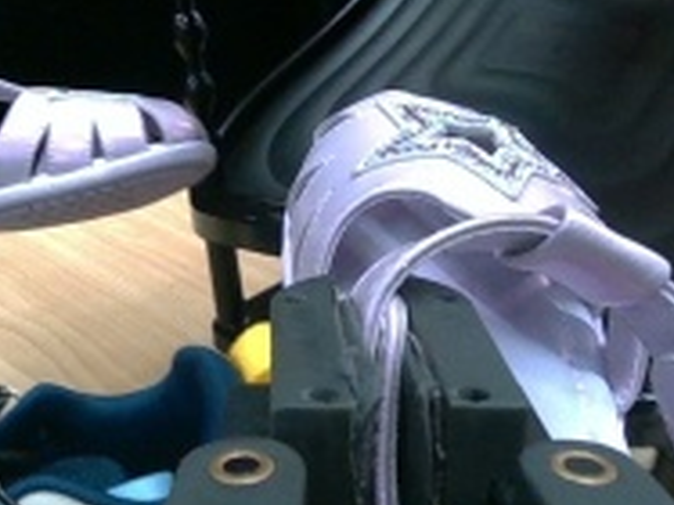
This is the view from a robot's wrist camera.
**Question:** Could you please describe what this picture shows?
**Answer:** A dark gripper holds a pale lilac sandal with a sparkly star by its strap, with another lilac shoe to the left and a black, chair-like object and a wood-look surface behind.

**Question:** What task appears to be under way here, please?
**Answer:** Picking up a sandal by its strap.

**Question:** Range to the point at 560,225 (mm)? Return JSON.
**Answer:** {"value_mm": 119}

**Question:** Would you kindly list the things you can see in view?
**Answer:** Two lilac shoes, dark gripper jaws, a black chair-like object, a dark blue item, something yellow and a wood-look surface.

**Question:** How far back from the lens is the point at 185,283 (mm)? Return JSON.
**Answer:** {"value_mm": 503}

